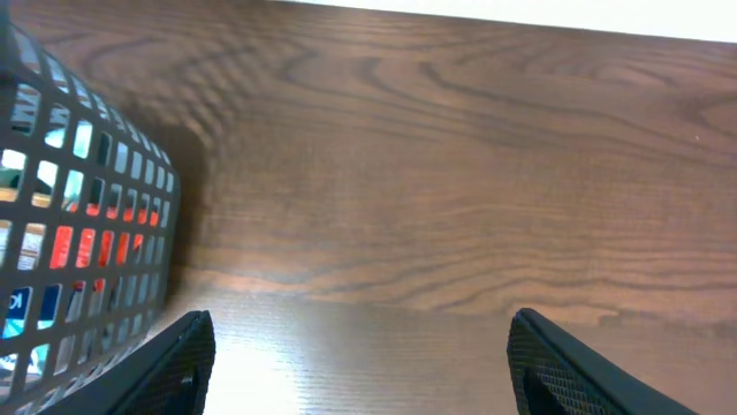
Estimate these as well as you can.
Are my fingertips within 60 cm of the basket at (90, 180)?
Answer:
yes
